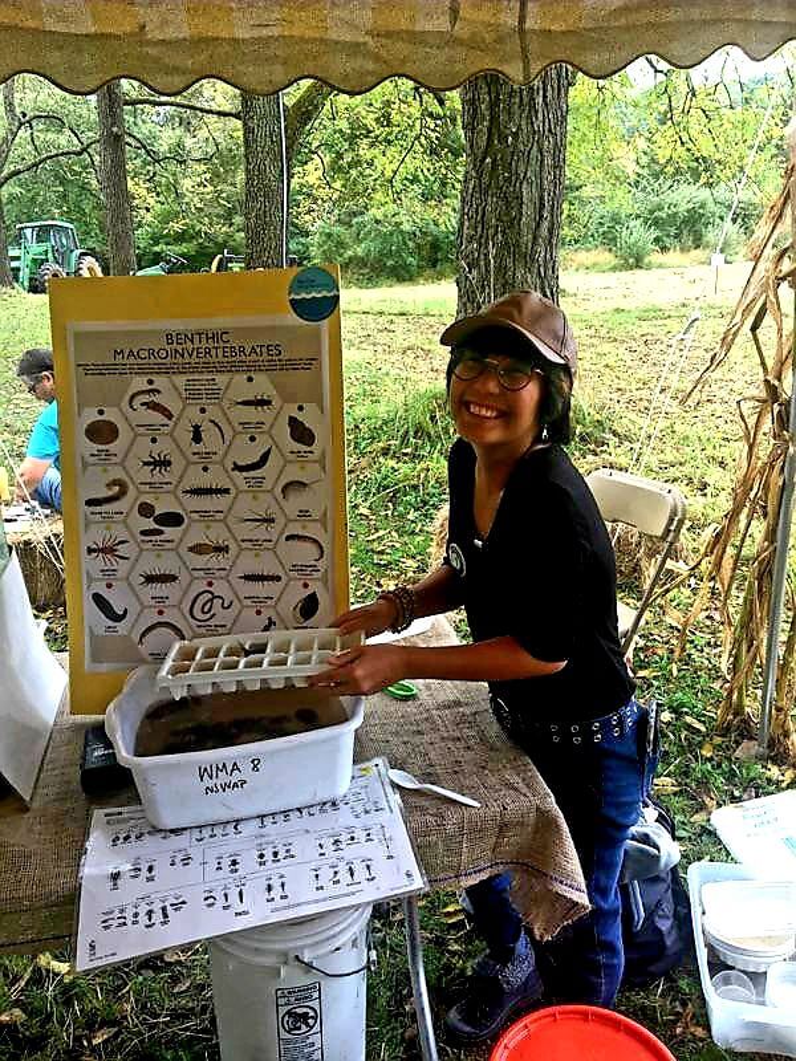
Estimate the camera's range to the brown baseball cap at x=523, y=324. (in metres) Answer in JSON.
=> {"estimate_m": 1.89}
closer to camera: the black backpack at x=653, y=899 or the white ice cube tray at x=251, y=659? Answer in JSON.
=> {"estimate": "white ice cube tray"}
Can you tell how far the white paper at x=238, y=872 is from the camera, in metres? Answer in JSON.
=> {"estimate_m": 1.70}
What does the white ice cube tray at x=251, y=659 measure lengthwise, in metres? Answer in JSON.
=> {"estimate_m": 0.29}
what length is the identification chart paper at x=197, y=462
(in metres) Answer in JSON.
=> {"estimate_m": 0.68}
